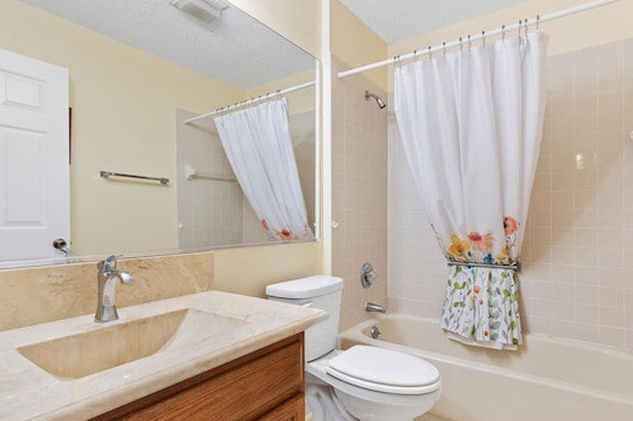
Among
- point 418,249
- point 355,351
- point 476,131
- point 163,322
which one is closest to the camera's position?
point 163,322

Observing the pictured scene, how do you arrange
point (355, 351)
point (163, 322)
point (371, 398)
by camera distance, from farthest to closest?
1. point (355, 351)
2. point (371, 398)
3. point (163, 322)

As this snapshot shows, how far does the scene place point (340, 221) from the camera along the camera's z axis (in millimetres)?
2069

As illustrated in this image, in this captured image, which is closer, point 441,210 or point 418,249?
point 441,210

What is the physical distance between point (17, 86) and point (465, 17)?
237 cm

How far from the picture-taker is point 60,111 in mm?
973

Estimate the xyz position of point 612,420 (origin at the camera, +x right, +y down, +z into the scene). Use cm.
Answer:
(113, 80, 130)

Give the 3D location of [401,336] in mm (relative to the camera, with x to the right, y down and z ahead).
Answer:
(579, 863, 2346)

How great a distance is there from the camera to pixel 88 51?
1.05 metres

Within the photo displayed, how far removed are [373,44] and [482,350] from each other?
210 cm

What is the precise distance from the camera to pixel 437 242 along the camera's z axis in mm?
2180

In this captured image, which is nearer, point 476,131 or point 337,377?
point 337,377

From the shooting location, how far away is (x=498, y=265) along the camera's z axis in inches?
77.7

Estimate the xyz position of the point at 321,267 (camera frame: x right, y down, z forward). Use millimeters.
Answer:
(28, 324, 1954)

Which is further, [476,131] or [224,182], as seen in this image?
[476,131]

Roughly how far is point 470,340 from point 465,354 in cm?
15

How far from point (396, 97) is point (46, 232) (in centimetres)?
177

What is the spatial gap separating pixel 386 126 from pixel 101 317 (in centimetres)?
224

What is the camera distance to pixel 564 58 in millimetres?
2052

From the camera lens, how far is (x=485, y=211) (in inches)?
73.7

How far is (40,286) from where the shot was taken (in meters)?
0.88

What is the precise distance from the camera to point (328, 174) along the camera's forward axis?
78.6 inches

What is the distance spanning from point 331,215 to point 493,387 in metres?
1.14
